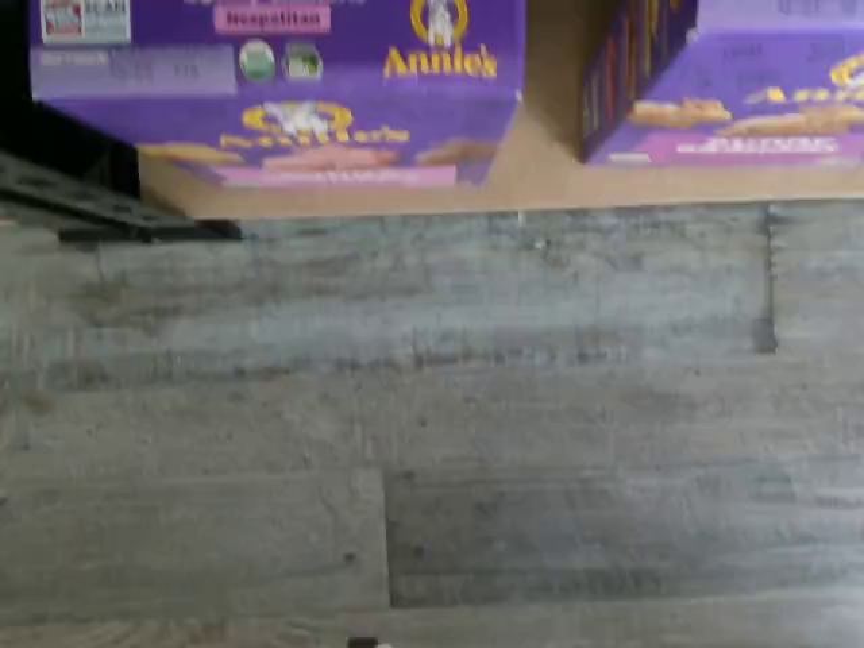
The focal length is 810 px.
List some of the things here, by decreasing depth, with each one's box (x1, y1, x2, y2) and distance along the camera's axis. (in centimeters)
brown cardboard tray: [140, 0, 864, 220], 42.5 cm
black metal rack: [0, 0, 242, 243], 28.6 cm
purple snack box: [582, 0, 864, 166], 27.1 cm
purple snack box: [30, 0, 525, 188], 22.8 cm

